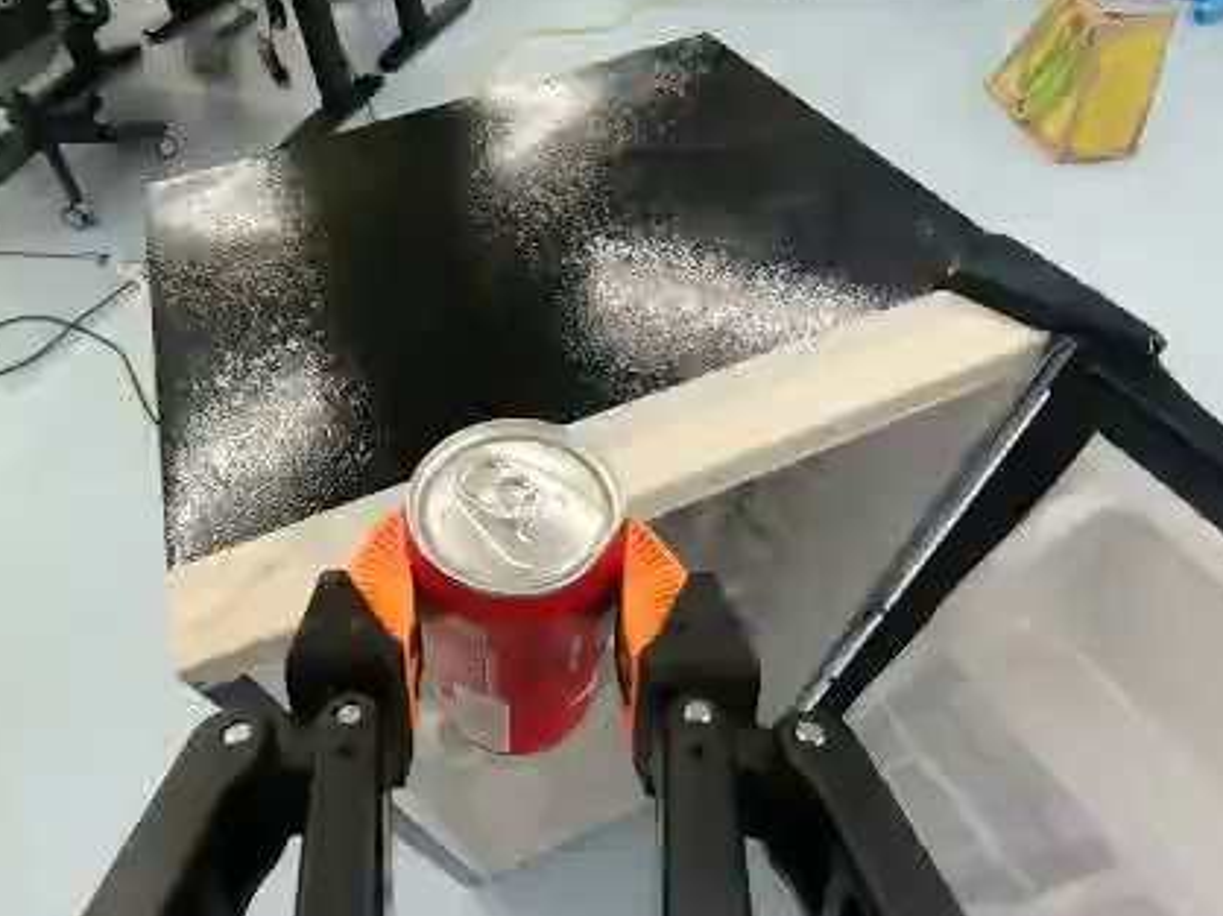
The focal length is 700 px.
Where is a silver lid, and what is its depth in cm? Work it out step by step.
Position in the image: (513, 504)
Endpoints: (408, 507), (618, 507)
Size in pixels = 618 - 408 = 210 px
True size ≈ 5.2 cm
Depth = focal length × true size / size in pixels = 700 × 5.2 / 210 = 17.3 cm
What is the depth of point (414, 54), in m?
2.465
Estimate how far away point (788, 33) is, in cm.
234.9
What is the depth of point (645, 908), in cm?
86.3
